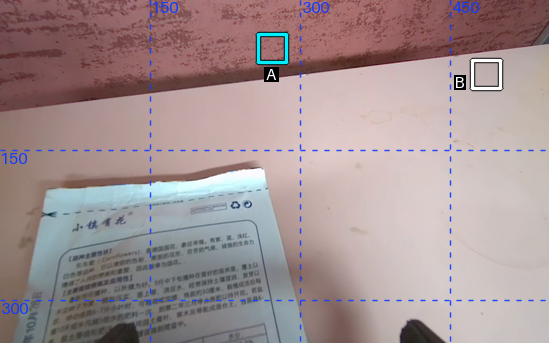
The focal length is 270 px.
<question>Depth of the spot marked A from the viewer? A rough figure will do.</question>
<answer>346 mm</answer>
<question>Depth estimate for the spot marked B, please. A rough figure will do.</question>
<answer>239 mm</answer>
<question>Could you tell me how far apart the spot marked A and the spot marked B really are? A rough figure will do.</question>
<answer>221 mm</answer>
